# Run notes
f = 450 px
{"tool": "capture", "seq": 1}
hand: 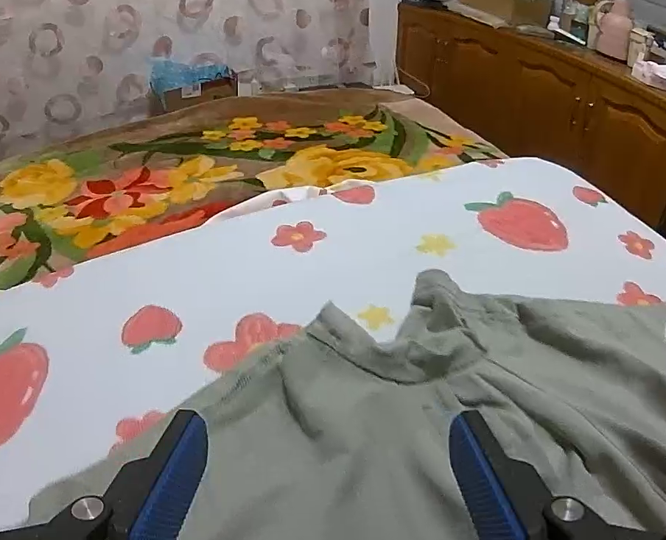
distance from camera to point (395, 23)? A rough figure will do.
Around 6 ft
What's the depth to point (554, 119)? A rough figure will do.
Around 4 ft
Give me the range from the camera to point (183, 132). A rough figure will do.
Around 4 ft
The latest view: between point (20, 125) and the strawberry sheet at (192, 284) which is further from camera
Point (20, 125)
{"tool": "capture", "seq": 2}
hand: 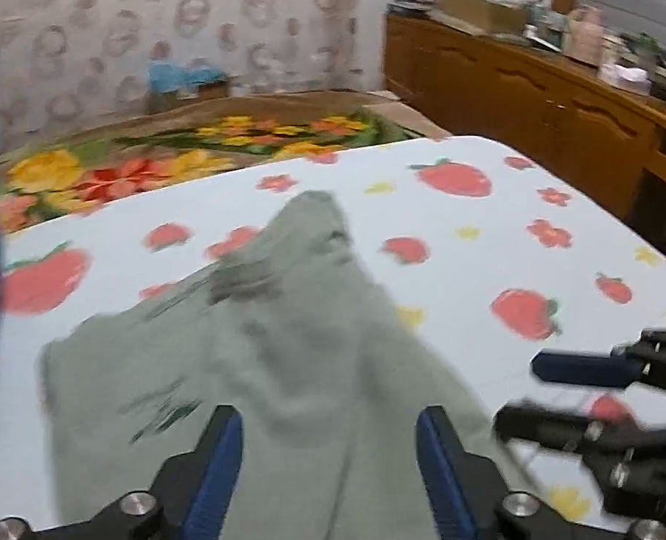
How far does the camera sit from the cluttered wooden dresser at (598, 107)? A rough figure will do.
Around 4 ft
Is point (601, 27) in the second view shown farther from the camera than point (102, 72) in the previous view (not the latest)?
No
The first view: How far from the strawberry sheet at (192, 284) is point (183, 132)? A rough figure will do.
Around 3 ft
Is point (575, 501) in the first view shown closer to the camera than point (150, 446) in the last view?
Yes
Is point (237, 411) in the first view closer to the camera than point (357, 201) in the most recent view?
Yes
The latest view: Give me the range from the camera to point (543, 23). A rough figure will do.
Around 5 ft
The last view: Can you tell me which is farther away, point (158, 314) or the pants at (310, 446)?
Point (158, 314)
